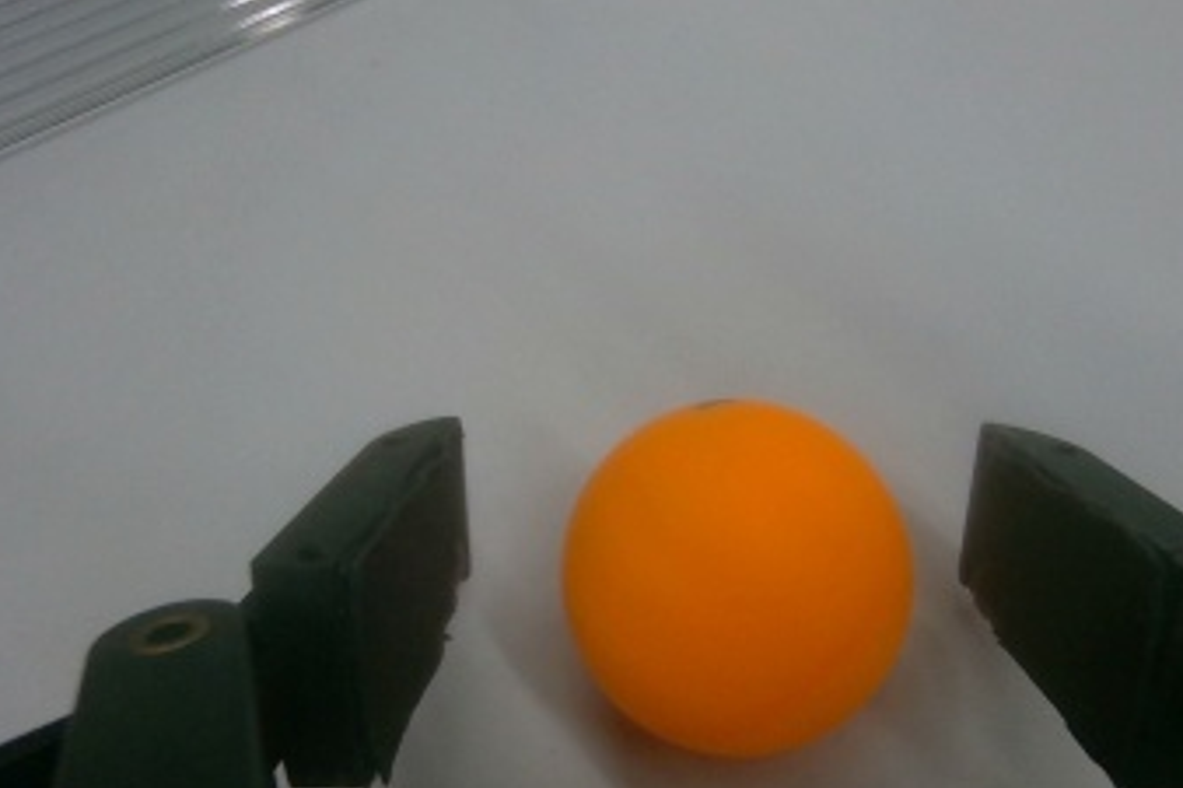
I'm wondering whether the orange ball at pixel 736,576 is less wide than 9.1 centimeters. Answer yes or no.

Yes.

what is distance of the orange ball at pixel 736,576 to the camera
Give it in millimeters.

About 79 millimeters from the camera.

